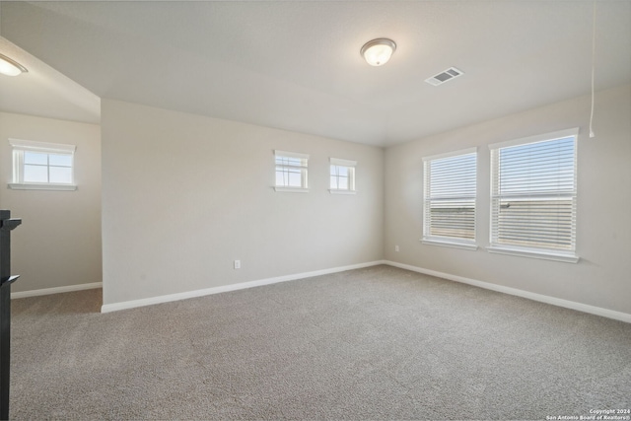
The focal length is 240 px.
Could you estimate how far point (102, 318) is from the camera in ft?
9.21

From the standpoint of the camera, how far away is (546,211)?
330cm

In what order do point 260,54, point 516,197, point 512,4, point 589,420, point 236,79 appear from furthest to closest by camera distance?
point 516,197 > point 236,79 > point 260,54 > point 512,4 > point 589,420

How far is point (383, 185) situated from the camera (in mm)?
5531

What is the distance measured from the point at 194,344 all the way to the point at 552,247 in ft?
14.6

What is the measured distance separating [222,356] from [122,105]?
3232 mm

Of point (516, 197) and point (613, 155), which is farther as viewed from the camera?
point (516, 197)

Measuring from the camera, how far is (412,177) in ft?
16.2

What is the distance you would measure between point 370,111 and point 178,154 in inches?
114

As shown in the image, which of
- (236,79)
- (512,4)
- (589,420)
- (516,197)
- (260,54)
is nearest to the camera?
(589,420)

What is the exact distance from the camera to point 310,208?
14.8ft

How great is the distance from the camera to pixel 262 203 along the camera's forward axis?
13.3 feet

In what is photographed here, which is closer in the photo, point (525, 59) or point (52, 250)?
point (525, 59)

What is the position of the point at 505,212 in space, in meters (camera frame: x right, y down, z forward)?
(2.88, 0.03, 3.70)

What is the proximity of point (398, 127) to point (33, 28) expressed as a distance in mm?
4461

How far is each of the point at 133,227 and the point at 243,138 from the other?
6.42 ft

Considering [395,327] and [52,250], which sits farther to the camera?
[52,250]

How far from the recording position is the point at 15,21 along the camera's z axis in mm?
1928

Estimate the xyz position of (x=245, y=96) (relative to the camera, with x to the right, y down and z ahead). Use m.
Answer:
(-0.91, -1.49, 3.18)

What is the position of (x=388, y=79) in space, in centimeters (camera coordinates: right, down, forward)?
(86, -154, 286)

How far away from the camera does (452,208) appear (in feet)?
14.3

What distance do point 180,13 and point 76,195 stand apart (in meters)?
3.59

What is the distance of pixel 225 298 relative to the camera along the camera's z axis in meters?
3.44
